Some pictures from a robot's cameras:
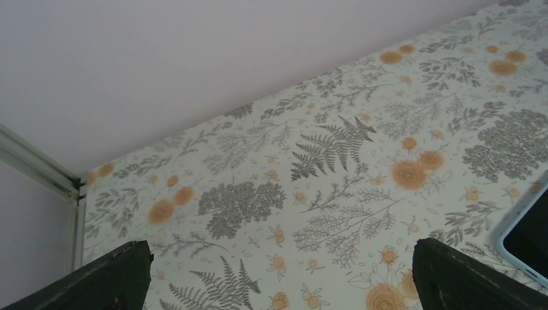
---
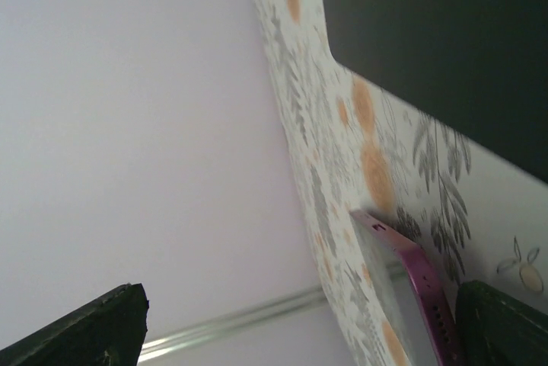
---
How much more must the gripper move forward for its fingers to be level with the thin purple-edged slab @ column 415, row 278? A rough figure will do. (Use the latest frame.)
1 centimeter
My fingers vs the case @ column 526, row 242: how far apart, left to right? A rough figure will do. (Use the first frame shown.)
27 centimeters right
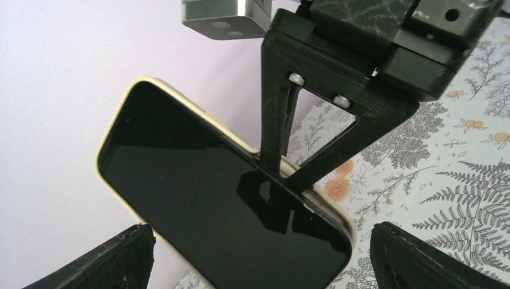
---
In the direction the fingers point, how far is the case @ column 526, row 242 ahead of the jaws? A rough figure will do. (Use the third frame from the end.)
16 centimeters
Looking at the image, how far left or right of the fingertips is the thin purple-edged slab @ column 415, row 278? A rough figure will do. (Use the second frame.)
4 centimeters right
